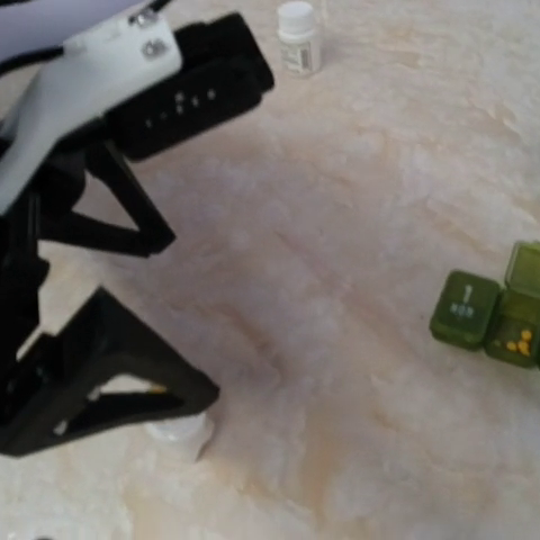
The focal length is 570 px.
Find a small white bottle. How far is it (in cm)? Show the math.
Pixel: (299, 36)
Edges: (280, 41), (320, 35)
Apparent span = √((320 - 280)² + (41 - 35)²) = 40 px
Physical span ≈ 3.4 cm
Distance from the camera = focal length · physical span / apparent span = 570 · 3.4 / 40 = 48.5 cm
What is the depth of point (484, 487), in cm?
25.7
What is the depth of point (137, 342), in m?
0.167
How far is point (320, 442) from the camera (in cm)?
28.2
